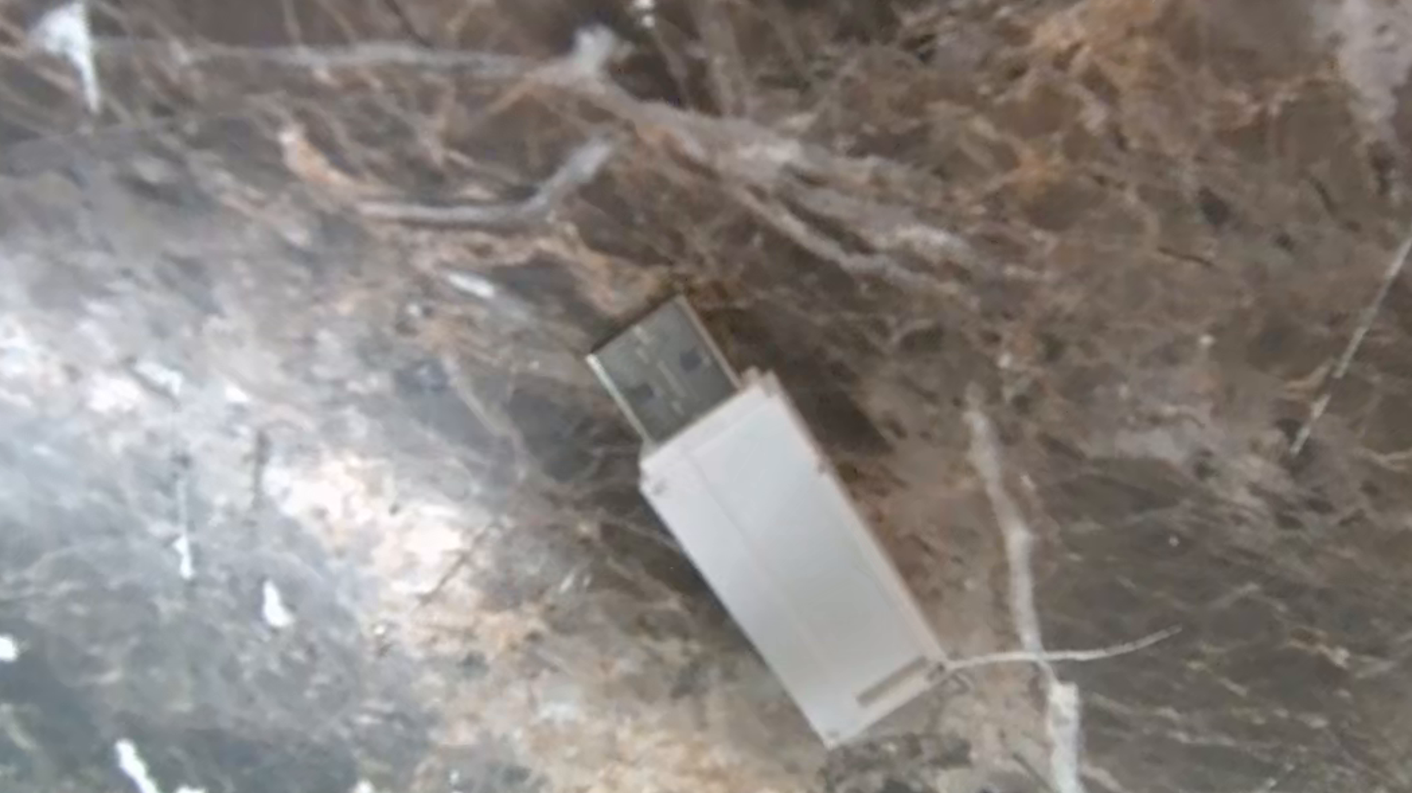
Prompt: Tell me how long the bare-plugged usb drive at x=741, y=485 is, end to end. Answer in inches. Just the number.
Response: 2.1

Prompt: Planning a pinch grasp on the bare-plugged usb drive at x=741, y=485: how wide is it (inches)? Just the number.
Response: 0.7

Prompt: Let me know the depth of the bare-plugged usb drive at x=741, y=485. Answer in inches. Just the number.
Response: 3.9

